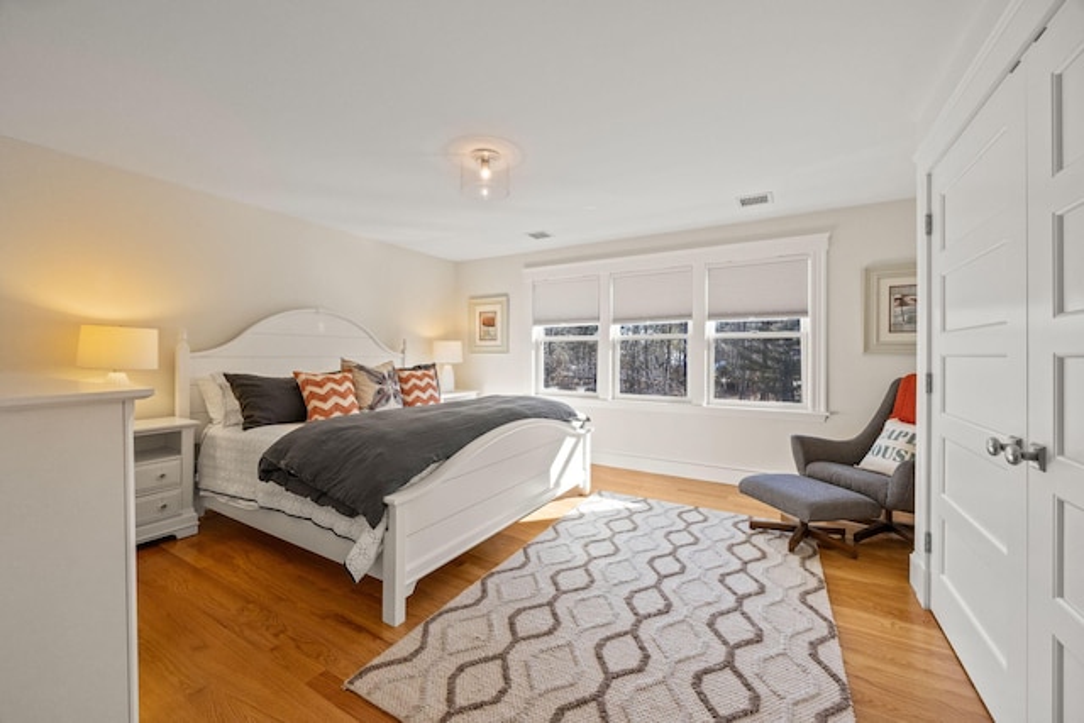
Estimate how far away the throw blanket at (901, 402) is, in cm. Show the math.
Edges: (914, 373), (903, 422)
Physical size ≈ 34.9 cm
Size in pixels = √((914 − 903)² + (422 − 373)²) = 50 px
Focal length ≈ 450 px
Distance = focal length × physical size ÷ size in pixels = 450 × 34.9 ÷ 50 = 314.1 cm
